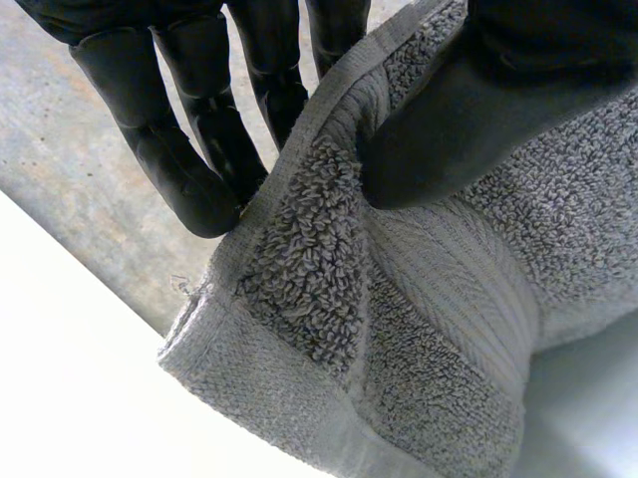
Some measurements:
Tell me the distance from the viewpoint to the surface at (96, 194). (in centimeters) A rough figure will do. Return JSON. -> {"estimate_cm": 68}
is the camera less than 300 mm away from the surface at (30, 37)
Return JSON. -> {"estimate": false}
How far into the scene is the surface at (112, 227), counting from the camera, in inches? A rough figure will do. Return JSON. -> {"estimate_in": 27}
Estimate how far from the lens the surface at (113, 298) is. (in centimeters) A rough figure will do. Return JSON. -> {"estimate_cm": 67}
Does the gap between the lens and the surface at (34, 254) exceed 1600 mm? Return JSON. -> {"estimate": false}
